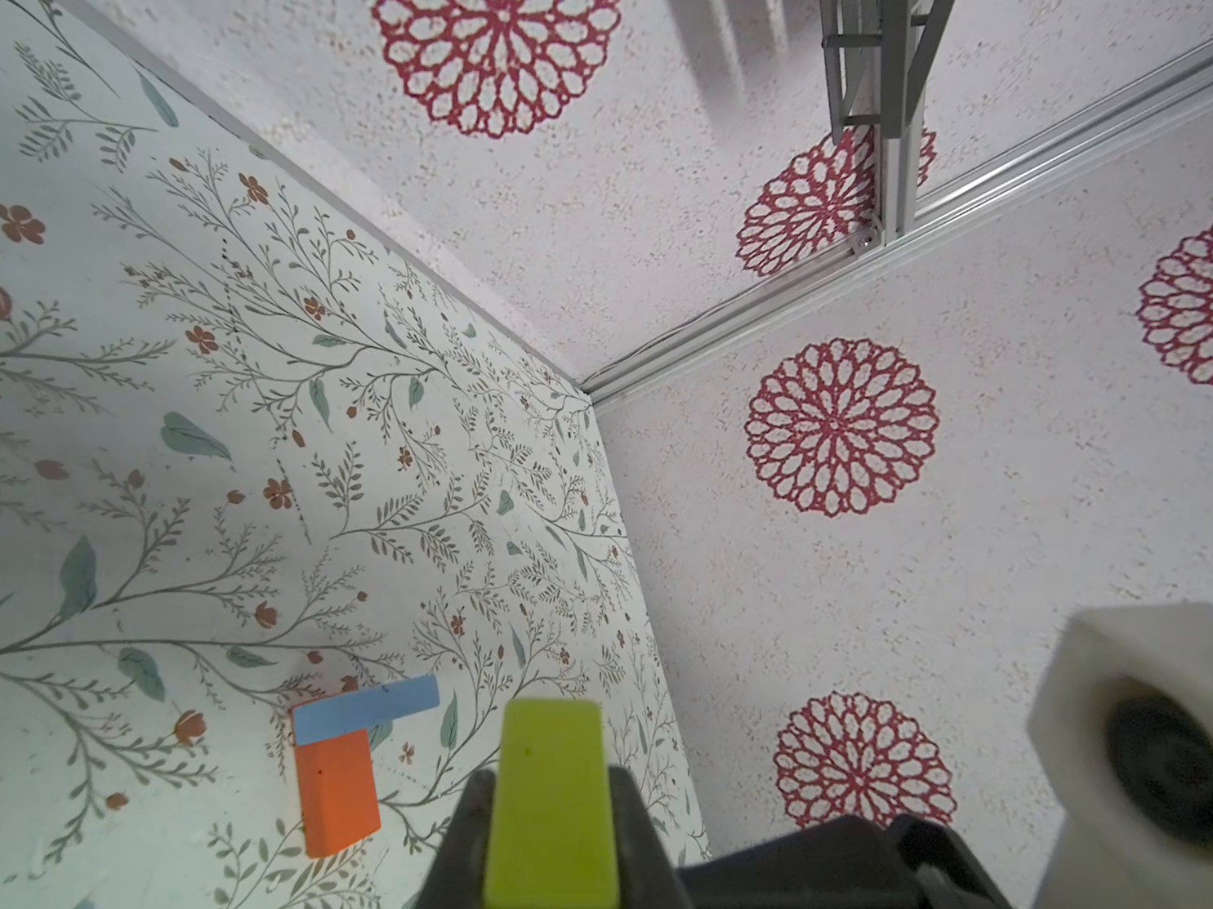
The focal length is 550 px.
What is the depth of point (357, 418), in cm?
35.8
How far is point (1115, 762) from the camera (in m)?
0.082
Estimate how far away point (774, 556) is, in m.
0.683
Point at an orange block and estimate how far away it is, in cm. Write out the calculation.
Position in the image: (335, 773)
Edges: (301, 800), (375, 788)
Apparent size = √((375 - 301)² + (800 - 788)²) = 75 px
Real size ≈ 3.2 cm
Distance = focal length · real size / apparent size = 550 · 3.2 / 75 = 23.5 cm
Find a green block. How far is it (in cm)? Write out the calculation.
Position in the image: (553, 889)
Edges: (489, 839), (613, 839)
Apparent size = 613 - 489 = 124 px
Real size ≈ 1.5 cm
Distance = focal length · real size / apparent size = 550 · 1.5 / 124 = 6.7 cm
